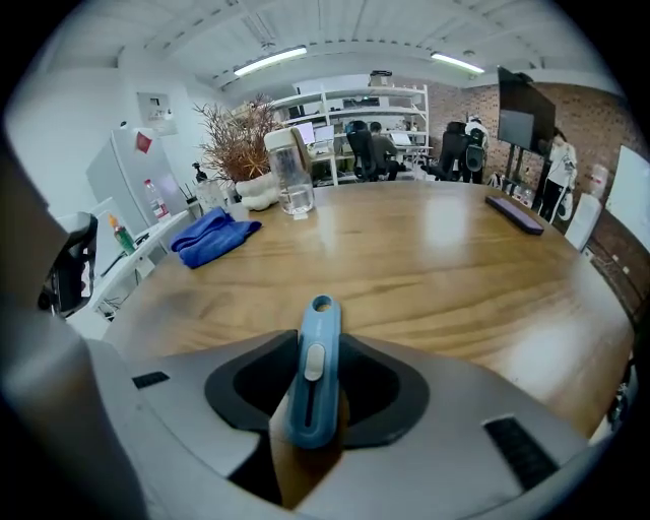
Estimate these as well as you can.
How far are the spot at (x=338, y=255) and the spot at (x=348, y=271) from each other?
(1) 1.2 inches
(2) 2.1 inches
(1) 1.2 inches

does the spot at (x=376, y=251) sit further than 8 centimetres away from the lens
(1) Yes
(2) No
(1) Yes

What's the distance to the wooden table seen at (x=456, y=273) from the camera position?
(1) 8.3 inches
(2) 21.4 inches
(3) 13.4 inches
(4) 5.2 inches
(4) 5.2 inches

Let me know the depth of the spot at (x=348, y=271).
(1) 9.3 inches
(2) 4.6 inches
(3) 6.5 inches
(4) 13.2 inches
(3) 6.5 inches

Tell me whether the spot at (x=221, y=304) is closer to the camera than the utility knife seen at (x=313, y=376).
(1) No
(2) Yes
(1) No

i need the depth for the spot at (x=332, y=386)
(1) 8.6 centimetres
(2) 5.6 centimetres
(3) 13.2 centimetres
(1) 8.6 centimetres

